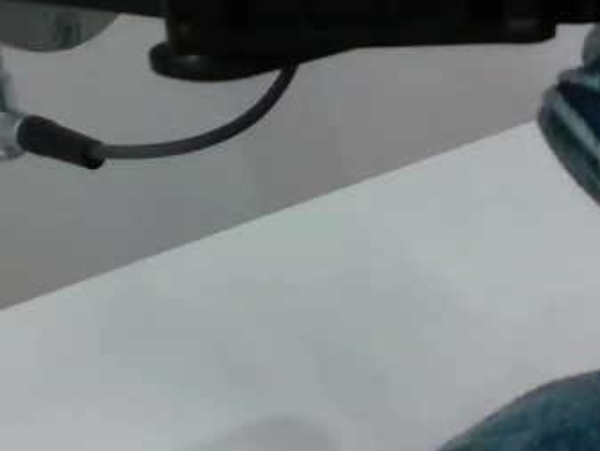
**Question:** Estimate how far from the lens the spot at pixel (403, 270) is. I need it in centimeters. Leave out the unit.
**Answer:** 57

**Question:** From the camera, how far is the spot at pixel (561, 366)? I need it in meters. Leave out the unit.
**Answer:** 0.46

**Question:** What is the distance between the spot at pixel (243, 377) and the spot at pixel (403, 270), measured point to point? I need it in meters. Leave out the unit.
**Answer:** 0.11

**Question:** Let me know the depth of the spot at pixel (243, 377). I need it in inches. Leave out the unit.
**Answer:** 20

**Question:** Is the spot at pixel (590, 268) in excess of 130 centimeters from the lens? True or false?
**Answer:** false

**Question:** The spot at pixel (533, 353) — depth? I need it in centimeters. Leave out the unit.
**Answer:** 48

